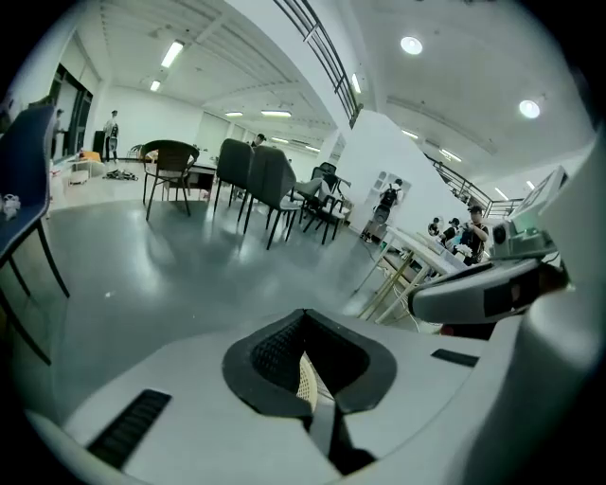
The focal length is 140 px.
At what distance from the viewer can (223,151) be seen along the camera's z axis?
3.871 ft

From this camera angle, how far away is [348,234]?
127.83 inches

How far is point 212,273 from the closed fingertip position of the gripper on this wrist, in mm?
951

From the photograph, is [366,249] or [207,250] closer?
[207,250]

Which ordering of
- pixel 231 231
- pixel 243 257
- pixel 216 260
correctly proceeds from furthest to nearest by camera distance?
pixel 231 231 > pixel 243 257 > pixel 216 260

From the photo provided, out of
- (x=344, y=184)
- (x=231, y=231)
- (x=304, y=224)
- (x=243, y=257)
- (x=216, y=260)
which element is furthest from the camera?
(x=344, y=184)

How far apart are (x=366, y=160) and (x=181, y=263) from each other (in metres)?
4.855

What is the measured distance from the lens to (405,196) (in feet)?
11.433

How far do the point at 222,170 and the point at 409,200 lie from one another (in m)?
4.464

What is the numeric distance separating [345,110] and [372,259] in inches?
171.74

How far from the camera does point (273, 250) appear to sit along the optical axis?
1380 millimetres

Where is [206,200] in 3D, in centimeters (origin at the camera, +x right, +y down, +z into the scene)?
(-139.5, -55.0, 183.5)

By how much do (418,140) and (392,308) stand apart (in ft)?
30.842

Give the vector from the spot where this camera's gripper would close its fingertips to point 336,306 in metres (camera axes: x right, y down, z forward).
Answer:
(0.256, 0.475, 0.914)

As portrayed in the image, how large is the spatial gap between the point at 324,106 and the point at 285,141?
311.7 cm

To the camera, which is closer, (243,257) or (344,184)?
(243,257)

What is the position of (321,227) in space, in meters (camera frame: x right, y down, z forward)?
(0.377, -0.200, 2.788)

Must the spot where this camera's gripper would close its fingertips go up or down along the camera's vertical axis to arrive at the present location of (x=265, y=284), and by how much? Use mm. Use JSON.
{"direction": "down", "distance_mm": 273}

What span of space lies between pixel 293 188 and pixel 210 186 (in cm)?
118.0

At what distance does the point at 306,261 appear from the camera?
144.9 cm

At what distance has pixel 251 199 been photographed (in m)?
1.304

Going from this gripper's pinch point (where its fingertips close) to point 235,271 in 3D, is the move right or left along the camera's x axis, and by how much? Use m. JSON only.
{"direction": "left", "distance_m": 0.478}

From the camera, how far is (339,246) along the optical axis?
7.443 ft

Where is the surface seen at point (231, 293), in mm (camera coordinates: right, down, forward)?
(-422, 331, 773)

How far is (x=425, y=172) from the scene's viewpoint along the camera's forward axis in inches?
122.95

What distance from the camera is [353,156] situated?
13.241ft

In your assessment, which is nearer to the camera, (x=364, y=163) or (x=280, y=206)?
(x=280, y=206)
